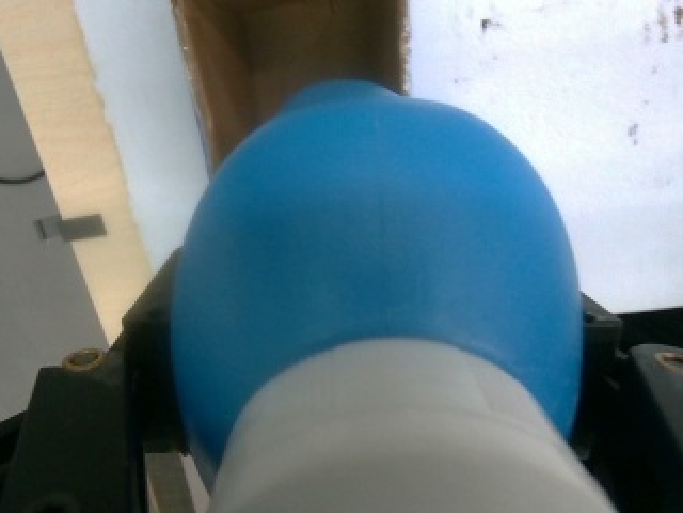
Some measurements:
- The spot at pixel (x=387, y=300) or the spot at pixel (x=485, y=22), which one's closer? Answer in a sentence.
- The closer one is the spot at pixel (x=387, y=300).
- How far is the spot at pixel (x=287, y=92) beyond the spot at pixel (x=413, y=242) as seen from the camera? Tell me briefly.
- 11.5 in.
- distance camera the spot at pixel (x=133, y=272)
Tell me briefly.
- Close to 17.1 in.
